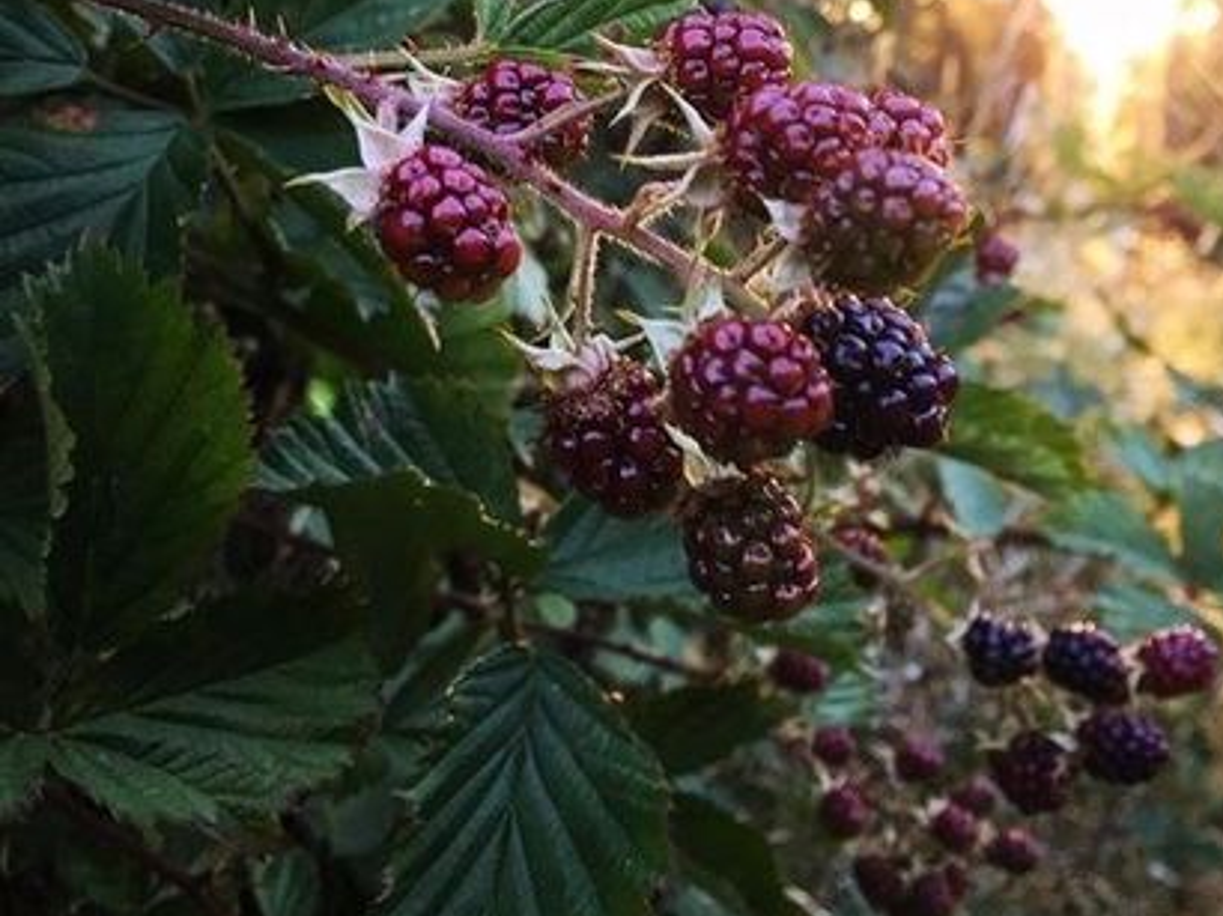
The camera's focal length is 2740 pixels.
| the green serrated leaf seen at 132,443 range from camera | 15.8 inches. |
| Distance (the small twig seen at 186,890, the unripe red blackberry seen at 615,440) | 5.7 inches. |
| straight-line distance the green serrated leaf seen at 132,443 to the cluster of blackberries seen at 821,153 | 4.8 inches. |
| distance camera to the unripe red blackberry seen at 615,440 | 14.0 inches. |
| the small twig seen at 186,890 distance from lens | 17.6 inches. |
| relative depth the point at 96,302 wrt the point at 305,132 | -2.6 inches. |
